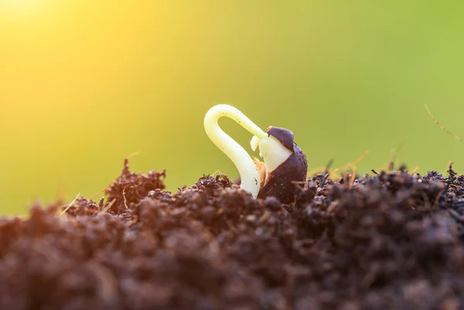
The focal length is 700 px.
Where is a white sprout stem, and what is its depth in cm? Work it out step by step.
Pixel: (233, 146)
Edges: (217, 105), (257, 196)
Apparent size = sqrt((257 - 217)**2 + (196 - 105)**2) = 99 px
Physical size ~ 2.1 cm
Distance = focal length * physical size / apparent size = 700 * 2.1 / 99 = 14.8 cm
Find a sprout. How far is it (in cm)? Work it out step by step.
Pixel: (271, 151)
Edges: (208, 111), (295, 184)
Apparent size = sqrt((295 - 208)**2 + (184 - 111)**2) = 114 px
Physical size ~ 2.4 cm
Distance = focal length * physical size / apparent size = 700 * 2.4 / 114 = 14.7 cm
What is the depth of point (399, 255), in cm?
11.3
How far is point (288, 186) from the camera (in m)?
0.146
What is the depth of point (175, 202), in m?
0.140
